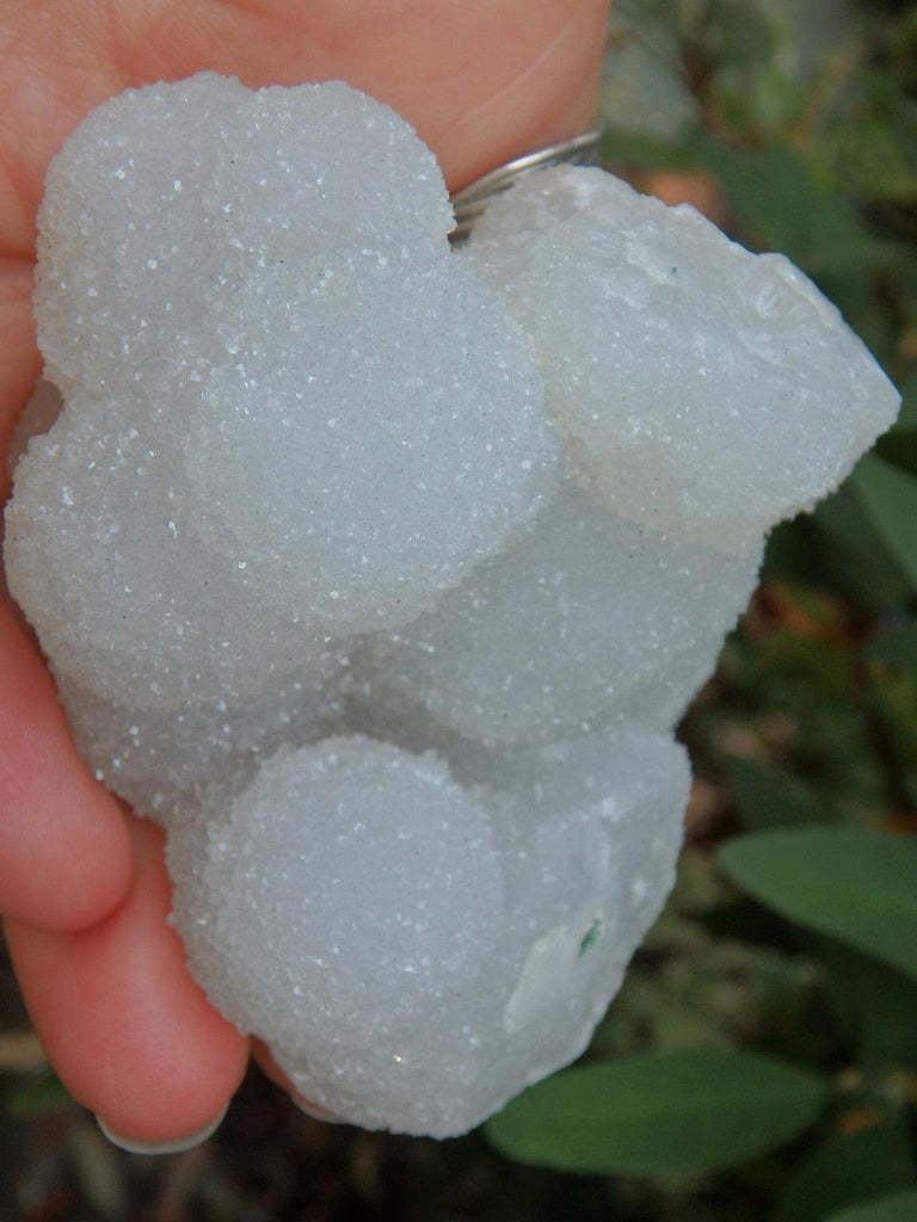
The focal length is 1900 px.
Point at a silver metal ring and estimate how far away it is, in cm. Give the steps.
Location: (515, 172)
Edge pixels: (455, 213), (601, 133)
Apparent span = √((601 - 455)² + (213 - 133)²) = 166 px
Real span ≈ 1.8 cm
Distance = focal length · real span / apparent span = 1900 · 1.8 / 166 = 20.6 cm
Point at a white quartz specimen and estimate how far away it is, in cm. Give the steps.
Location: (429, 917)
Edge pixels: (195, 968), (675, 855)
Apparent span = √((675 - 195)² + (968 - 855)²) = 493 px
Real span ≈ 4.5 cm
Distance = focal length · real span / apparent span = 1900 · 4.5 / 493 = 17.3 cm
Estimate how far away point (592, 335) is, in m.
0.17
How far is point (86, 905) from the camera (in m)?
0.17
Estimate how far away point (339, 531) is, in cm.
16.1
